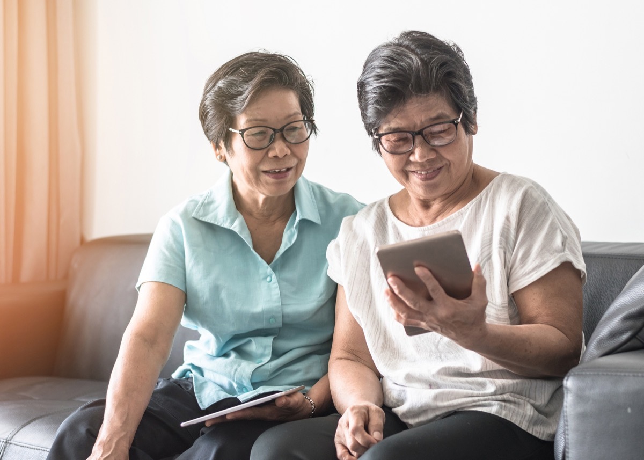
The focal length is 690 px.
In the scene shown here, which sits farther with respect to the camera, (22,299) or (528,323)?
(22,299)

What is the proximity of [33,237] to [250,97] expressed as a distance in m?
1.62

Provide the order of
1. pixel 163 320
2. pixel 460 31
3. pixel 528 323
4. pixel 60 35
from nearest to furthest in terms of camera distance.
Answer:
pixel 528 323 → pixel 163 320 → pixel 460 31 → pixel 60 35

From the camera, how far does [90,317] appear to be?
239 centimetres

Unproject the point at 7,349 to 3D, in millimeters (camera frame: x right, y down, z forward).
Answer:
(-1080, 409, 2354)

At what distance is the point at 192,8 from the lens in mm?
2721

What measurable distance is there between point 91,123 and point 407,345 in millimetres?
2178

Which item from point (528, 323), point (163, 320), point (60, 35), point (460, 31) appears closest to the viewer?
point (528, 323)

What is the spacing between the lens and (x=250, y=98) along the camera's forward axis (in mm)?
1582

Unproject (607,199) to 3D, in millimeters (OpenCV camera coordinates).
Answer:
(777, -82, 1865)

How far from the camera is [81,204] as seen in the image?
305 centimetres

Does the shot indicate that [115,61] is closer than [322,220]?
No

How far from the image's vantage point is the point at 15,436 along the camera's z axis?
1.70 metres

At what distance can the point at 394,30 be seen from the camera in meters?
2.23

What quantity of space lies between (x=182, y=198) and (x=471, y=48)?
1330 mm

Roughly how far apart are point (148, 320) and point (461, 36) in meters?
1.26

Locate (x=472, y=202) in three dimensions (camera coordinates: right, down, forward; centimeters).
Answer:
(30, -6, 137)

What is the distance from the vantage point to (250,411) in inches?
55.7

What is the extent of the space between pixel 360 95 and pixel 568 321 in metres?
0.61

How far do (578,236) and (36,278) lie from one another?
224 centimetres

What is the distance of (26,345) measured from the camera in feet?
7.88

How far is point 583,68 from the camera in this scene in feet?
6.15

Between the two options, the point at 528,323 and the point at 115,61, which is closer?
the point at 528,323
